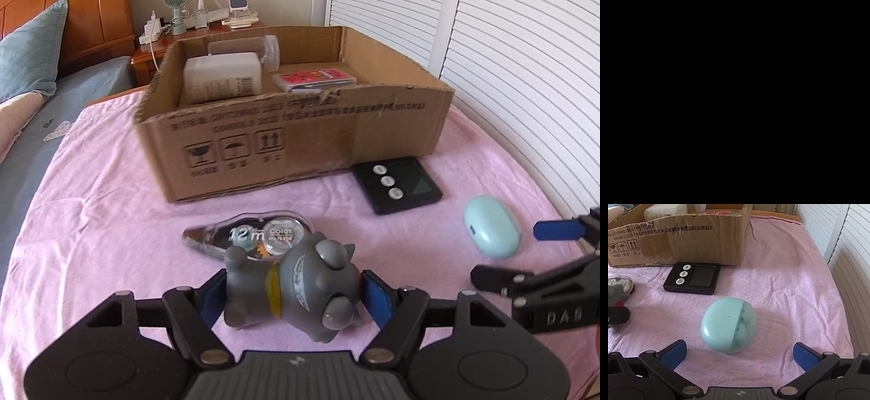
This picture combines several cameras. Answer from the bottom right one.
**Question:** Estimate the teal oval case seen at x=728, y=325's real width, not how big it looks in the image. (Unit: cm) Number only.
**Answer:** 5

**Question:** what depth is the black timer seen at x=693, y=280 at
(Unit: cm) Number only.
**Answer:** 20

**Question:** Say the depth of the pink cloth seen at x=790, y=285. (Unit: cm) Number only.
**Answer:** 21

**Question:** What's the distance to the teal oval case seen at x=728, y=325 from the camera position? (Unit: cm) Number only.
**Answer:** 14

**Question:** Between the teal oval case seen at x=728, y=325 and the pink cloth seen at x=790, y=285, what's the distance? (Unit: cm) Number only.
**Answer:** 11

